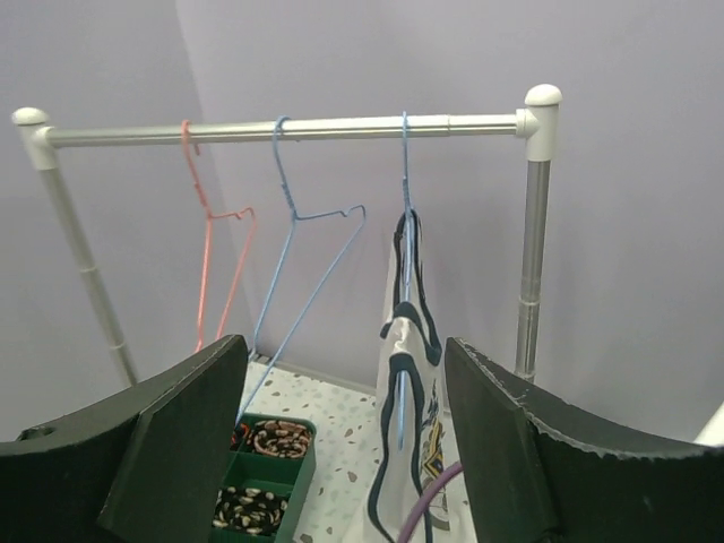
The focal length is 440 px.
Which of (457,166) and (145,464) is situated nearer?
(145,464)

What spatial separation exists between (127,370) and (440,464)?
0.47 m

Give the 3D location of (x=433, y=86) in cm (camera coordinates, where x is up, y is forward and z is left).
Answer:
(25.9, 60.3, -8.9)

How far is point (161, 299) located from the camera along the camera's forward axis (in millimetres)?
763

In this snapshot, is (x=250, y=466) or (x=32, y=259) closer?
(x=32, y=259)

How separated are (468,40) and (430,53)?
2.08 inches

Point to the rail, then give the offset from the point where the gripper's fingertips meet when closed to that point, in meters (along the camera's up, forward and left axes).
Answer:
(283, 129), offset (0.168, 0.285, 0.076)

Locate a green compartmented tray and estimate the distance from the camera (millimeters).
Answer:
(299, 489), 639 millimeters

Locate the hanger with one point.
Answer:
[406, 194]

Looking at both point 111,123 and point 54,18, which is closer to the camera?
point 54,18

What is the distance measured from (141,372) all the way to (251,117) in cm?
47.4

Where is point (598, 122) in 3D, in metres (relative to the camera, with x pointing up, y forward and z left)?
(0.189, 0.541, -0.284)

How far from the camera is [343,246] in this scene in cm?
79.7

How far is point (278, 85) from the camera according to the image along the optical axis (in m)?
0.70

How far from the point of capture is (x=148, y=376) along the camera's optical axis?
0.76 m

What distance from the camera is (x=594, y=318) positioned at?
0.66 metres

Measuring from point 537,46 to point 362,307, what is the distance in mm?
510

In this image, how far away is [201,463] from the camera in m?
0.11

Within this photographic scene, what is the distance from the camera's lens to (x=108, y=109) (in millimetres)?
636

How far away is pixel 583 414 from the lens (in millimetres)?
85
